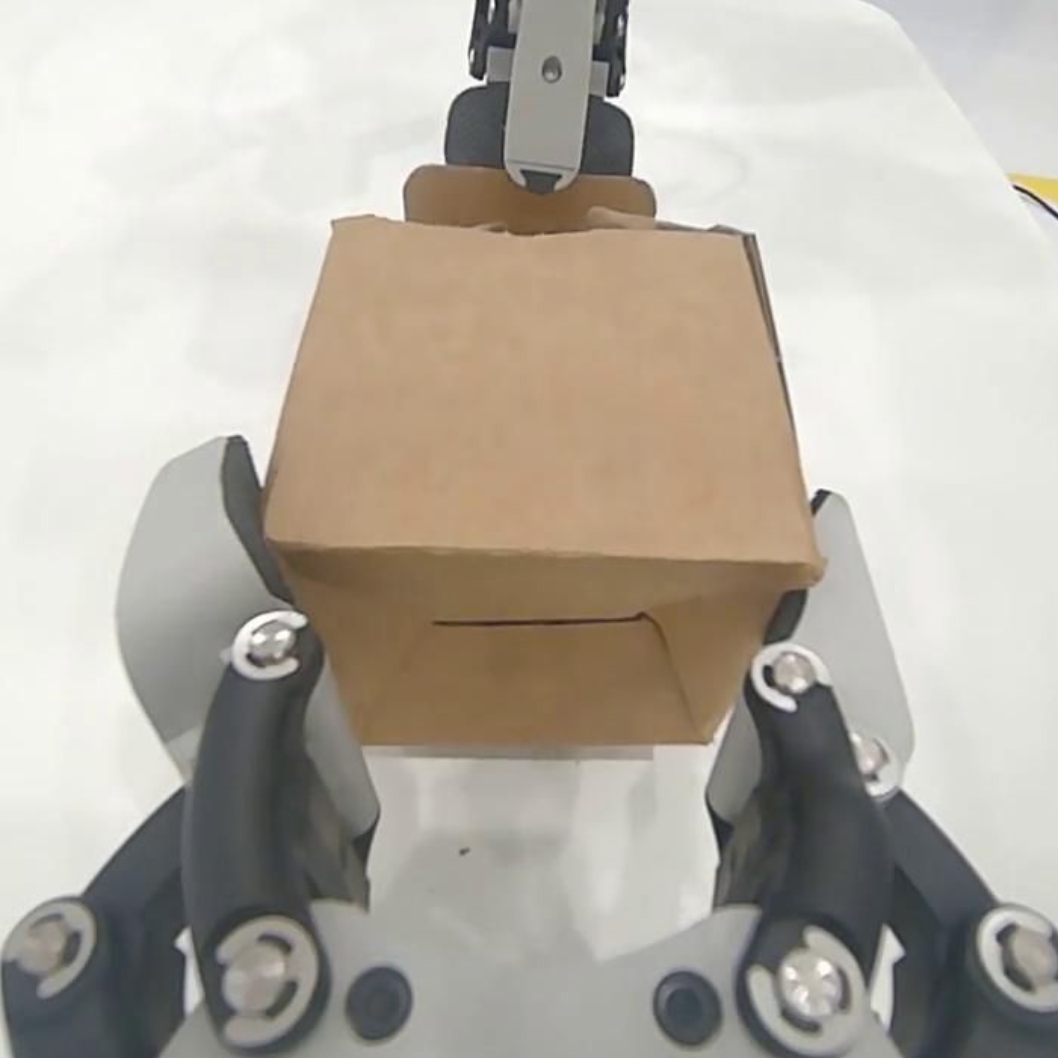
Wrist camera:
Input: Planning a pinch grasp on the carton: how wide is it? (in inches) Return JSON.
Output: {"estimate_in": 3}
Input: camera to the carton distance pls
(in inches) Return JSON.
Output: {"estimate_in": 5}
